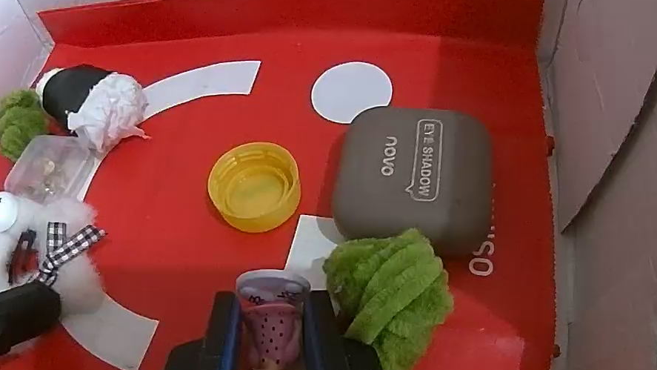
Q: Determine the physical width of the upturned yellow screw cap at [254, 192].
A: approx. 3.1 centimeters
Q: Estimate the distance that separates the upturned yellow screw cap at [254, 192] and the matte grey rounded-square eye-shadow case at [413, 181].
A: approx. 5.4 centimeters
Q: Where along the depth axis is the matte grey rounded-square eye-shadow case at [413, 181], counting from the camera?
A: approx. 12.6 centimeters
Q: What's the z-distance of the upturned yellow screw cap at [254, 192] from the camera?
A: approx. 15.4 centimeters
